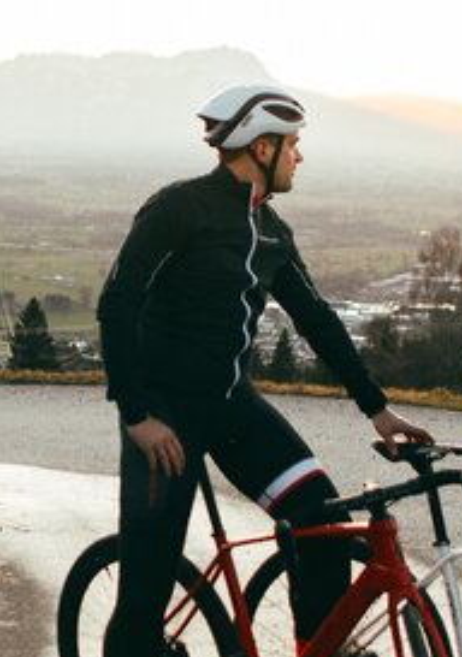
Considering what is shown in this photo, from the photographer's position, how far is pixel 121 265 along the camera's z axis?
4.03 m

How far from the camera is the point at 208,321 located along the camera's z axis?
4123mm

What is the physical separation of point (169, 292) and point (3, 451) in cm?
1011

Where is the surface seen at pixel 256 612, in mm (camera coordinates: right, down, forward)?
(85, 968, 4406)

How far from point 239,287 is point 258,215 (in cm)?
28

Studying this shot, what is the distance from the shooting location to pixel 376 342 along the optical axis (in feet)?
150

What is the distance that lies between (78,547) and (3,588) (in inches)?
46.6

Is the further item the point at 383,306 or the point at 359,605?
the point at 383,306

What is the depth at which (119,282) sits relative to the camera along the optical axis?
401 cm

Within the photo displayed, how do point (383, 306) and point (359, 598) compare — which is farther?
point (383, 306)

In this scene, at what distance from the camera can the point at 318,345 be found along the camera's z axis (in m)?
4.59

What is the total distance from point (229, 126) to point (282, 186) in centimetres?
26

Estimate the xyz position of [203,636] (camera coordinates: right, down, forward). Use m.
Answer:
(-0.09, 1.02, 4.27)

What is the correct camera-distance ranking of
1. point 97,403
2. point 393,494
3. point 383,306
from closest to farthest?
point 393,494
point 97,403
point 383,306

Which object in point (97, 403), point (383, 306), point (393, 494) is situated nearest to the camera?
point (393, 494)

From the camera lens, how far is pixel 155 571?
4.10 m

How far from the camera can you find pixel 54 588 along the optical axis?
279 inches

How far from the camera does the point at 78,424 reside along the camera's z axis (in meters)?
15.8

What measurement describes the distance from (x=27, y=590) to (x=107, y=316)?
342 cm

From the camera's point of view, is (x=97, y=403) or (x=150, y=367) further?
(x=97, y=403)

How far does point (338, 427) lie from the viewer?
49.6 feet

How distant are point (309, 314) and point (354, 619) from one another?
3.60 feet

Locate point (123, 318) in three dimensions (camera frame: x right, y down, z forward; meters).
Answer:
(-0.33, -0.03, 3.98)
